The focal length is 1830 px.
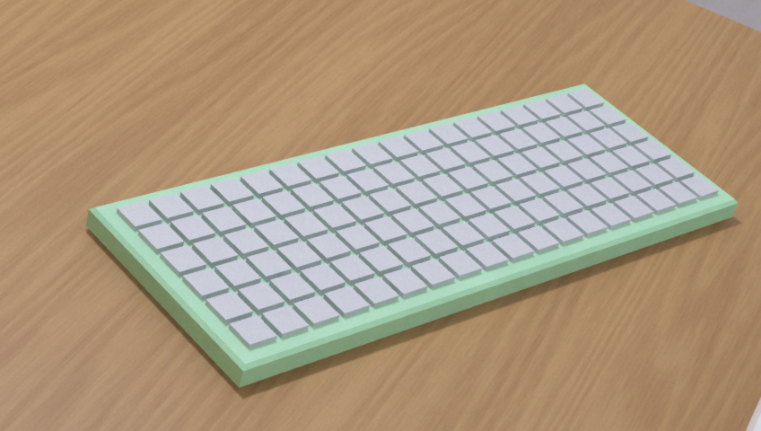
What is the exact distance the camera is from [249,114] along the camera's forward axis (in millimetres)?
1026

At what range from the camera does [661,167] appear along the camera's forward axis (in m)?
1.056

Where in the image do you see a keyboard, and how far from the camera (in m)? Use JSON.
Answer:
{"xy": [402, 227], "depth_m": 0.945}

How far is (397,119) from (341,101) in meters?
0.034

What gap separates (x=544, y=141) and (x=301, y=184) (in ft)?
0.541

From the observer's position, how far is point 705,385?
0.923m

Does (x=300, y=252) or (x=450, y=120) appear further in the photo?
(x=450, y=120)

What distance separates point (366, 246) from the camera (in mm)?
921

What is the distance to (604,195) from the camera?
3.334ft

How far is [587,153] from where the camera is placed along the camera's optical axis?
1047mm

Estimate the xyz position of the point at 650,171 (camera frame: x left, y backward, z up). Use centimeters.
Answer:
(-15.4, -104.7, 2.5)

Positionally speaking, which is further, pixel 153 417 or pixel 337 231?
pixel 337 231

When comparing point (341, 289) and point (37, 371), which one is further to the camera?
point (341, 289)

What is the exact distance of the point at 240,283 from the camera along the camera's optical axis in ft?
2.856

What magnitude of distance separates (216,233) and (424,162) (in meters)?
0.146

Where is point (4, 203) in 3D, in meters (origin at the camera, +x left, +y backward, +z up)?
(0.186, -0.905, 0.006)

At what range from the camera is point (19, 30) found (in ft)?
3.411

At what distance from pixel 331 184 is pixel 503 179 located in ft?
0.341
